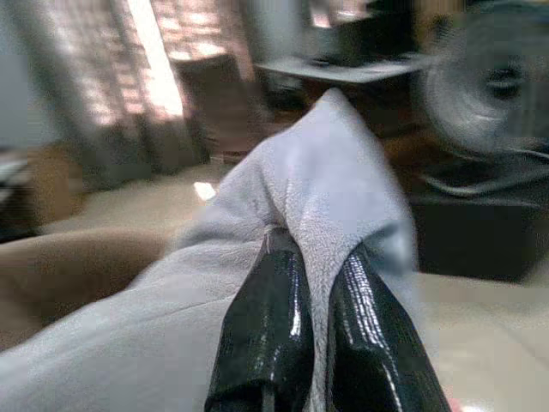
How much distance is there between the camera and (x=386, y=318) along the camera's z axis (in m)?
0.06

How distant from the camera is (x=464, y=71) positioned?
0.91 metres

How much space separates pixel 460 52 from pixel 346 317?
103.2 centimetres

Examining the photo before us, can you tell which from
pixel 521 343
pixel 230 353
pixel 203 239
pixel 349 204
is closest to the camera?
pixel 230 353

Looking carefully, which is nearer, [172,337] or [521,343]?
[172,337]

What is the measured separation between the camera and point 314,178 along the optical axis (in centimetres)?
10.1

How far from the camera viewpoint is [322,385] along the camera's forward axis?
64 mm

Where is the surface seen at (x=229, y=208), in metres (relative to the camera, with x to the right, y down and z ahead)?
(-0.018, 0.001, 0.131)

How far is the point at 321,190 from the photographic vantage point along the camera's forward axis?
0.09 m

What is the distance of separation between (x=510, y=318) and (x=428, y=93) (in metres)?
0.62

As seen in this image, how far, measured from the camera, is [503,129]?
0.95 meters

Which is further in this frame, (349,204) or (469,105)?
(469,105)

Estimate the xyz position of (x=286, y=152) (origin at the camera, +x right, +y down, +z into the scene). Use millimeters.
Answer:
(3, -18, 119)

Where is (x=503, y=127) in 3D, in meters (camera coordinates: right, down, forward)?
(0.612, -0.211, 0.942)

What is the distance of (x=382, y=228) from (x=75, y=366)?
0.10 m

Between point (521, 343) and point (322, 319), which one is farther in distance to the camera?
point (521, 343)

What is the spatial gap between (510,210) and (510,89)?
315mm

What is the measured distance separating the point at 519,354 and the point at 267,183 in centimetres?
100.8

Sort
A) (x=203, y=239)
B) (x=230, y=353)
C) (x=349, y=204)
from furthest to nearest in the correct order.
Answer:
(x=203, y=239) → (x=349, y=204) → (x=230, y=353)

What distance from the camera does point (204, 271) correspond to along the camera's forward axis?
122 mm

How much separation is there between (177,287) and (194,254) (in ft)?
0.05

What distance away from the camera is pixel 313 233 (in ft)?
0.25

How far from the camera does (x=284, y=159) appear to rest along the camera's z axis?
115 millimetres
